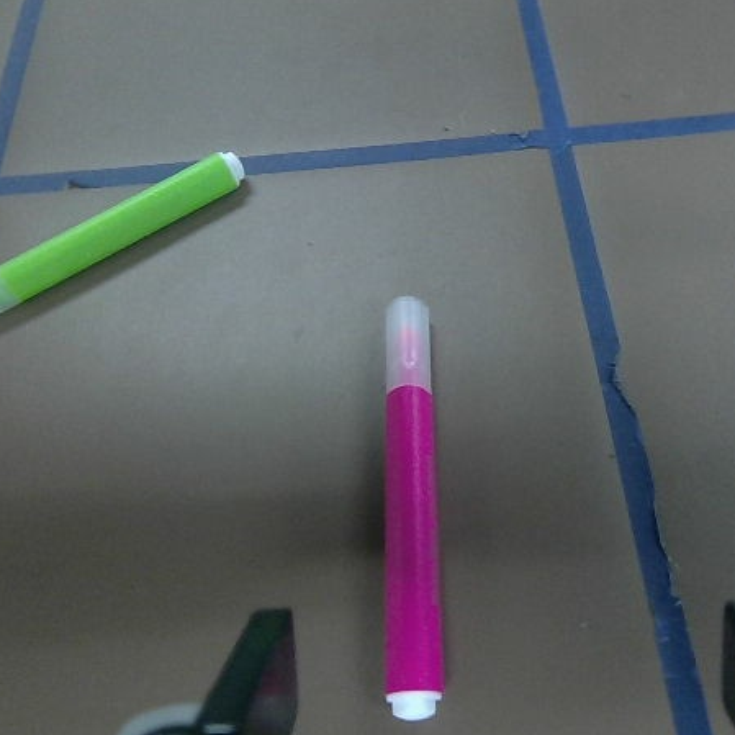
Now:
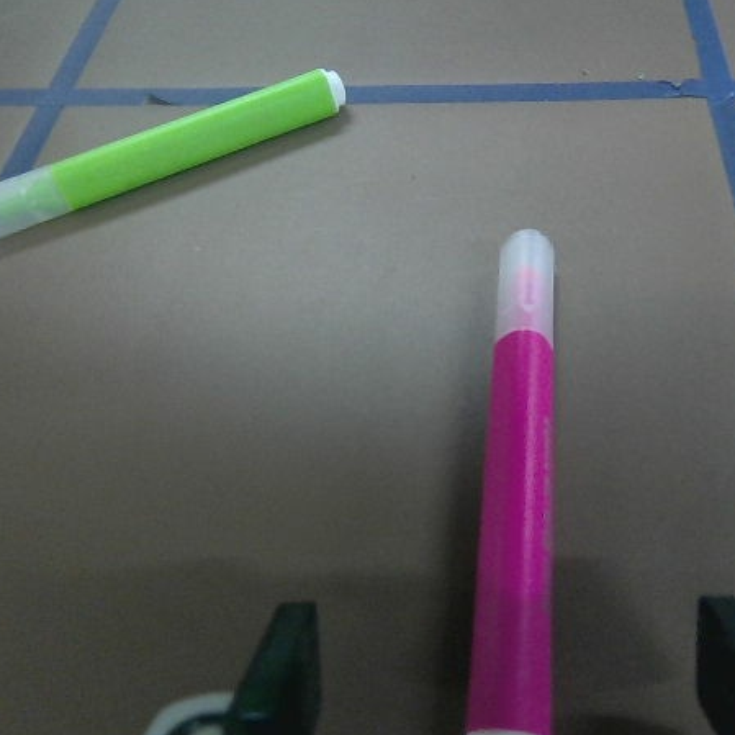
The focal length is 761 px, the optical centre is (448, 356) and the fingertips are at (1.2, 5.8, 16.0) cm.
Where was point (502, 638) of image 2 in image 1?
[406, 625]
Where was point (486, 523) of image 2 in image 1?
[389, 540]
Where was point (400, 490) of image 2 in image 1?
[323, 518]
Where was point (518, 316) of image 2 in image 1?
[402, 373]
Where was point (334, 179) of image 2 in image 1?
[242, 251]
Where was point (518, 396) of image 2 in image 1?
[405, 442]
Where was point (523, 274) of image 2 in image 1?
[403, 336]
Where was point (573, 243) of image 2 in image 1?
[444, 294]
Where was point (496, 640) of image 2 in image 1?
[401, 628]
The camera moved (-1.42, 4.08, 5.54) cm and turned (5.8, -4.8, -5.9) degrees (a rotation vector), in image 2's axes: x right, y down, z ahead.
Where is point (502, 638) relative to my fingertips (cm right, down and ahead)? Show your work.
Same point in image 1: (406, 625)
Lens distortion: small
Corrected for the turn = (406, 625) rotated by (-5.8, 4.8, 5.9) degrees = (437, 711)
Shift in y = 711 - 638 = 73 px
Pixels from centre = 711 - 356 = 355 px
Depth = (focal length × move down - pixels from centre × move ahead) / shift = (761 × 4.08 - 355 × 5.54) / 73 = (3104.88 - 1966.7) / 73 = 1138.18 / 73 = 15.6 cm
Right of the camera = (x - centre x) × depth / focal length = (502 - 448) × 15.6 / 761 = 1.1 cm
Down from the camera = (y - centre y) × depth / focal length = (638 - 356) × 15.6 / 761 = 5.8 cm
Offset = (right, down, depth) - fingertips = (1.1, 5.8, 15.6) - (1.2, 5.8, 16.0) = (-0.1, 0.0, -0.4) cm
Between the fingers? yes
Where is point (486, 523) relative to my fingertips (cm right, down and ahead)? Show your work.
Same point in image 1: (389, 540)
Lens distortion: small
Corrected for the turn = (389, 540) rotated by (-5.8, 4.8, 5.9) degrees = (429, 619)
Shift in y = 619 - 523 = 96 px
Pixels from centre = 619 - 356 = 263 px
Depth = (focal length × move down - pixels from centre × move ahead) / shift = (761 × 4.08 - 263 × 5.54) / 96 = (3104.88 - 1457.02) / 96 = 1647.86 / 96 = 17.2 cm
Right of the camera = (x - centre x) × depth / focal length = (486 - 448) × 17.2 / 761 = 0.9 cm
Down from the camera = (y - centre y) × depth / focal length = (523 - 356) × 17.2 / 761 = 3.8 cm
Offset = (right, down, depth) - fingertips = (0.9, 3.8, 17.2) - (1.2, 5.8, 16.0) = (-0.3, -2.0, 1.2) cm
Between the fingers? no
